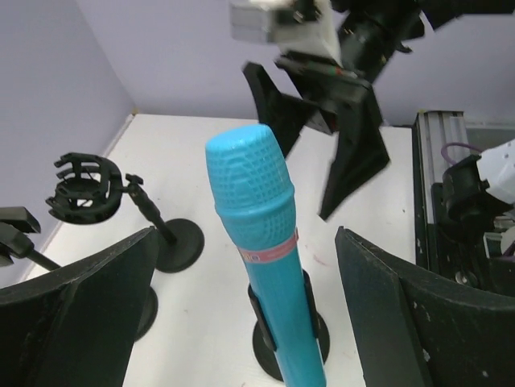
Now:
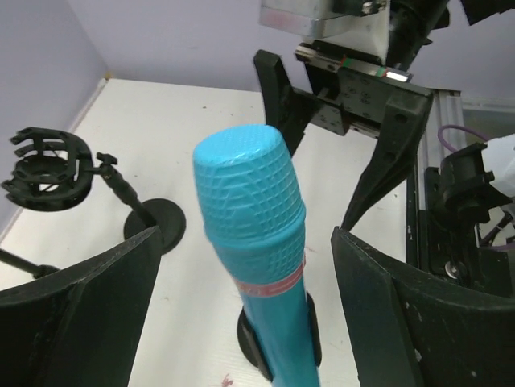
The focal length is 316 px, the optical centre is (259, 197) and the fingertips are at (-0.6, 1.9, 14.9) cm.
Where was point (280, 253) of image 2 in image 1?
[273, 221]
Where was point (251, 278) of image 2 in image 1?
[251, 243]
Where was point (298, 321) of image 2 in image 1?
[296, 292]
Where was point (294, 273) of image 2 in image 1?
[287, 242]
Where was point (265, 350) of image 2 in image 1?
[268, 318]
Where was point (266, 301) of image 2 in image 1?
[265, 267]
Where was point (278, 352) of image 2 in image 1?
[279, 320]
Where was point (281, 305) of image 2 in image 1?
[278, 271]
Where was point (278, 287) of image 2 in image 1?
[273, 253]
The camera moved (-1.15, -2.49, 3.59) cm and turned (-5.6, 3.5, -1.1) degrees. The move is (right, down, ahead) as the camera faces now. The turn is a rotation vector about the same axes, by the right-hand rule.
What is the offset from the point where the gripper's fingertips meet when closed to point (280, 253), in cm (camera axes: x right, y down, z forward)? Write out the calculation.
Match in image 1: (273, 221)
Lens distortion: small
With the camera's turn undone = (273, 221) rotated by (5.6, -3.5, 1.1) degrees = (253, 190)
Disparity in y = 190 - 253 = -63 px
Pixels from centre = 190 - 197 = -7 px
Depth = (focal length * move down - pixels from centre * move ahead) / disparity = (316 * (-2.49) - (-7) * 3.59) / (-63) = (-786.84 - (-25.13)) / (-63) = -761.71 / (-63) = 12.1 cm
Right of the camera = (x - centre x) * depth / focal length = (280 - 259) * 12.1 / 316 = 0.8 cm
Down from the camera = (y - centre y) * depth / focal length = (253 - 197) * 12.1 / 316 = 2.1 cm
Offset = (right, down, depth) - fingertips = (0.8, 2.1, 12.1) - (-0.6, 1.9, 14.9) = (1.4, 0.2, -2.8) cm
If I closed now, would that point be between the fingertips? no
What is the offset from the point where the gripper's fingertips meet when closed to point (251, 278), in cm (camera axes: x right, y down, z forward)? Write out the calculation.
Match in image 1: (251, 243)
Lens distortion: small
With the camera's turn undone = (251, 243) rotated by (5.6, -3.5, 1.1) degrees = (231, 212)
Disparity in y = 212 - 278 = -66 px
Pixels from centre = 212 - 197 = 15 px
Depth = (focal length * move down - pixels from centre * move ahead) / disparity = (316 * (-2.49) - 15 * 3.59) / (-66) = (-786.84 - 53.85) / (-66) = -840.69 / (-66) = 12.7 cm
Right of the camera = (x - centre x) * depth / focal length = (251 - 259) * 12.7 / 316 = -0.3 cm
Down from the camera = (y - centre y) * depth / focal length = (278 - 197) * 12.7 / 316 = 3.3 cm
Offset = (right, down, depth) - fingertips = (-0.3, 3.3, 12.7) - (-0.6, 1.9, 14.9) = (0.3, 1.4, -2.2) cm
If I closed now, would that point be between the fingertips? yes
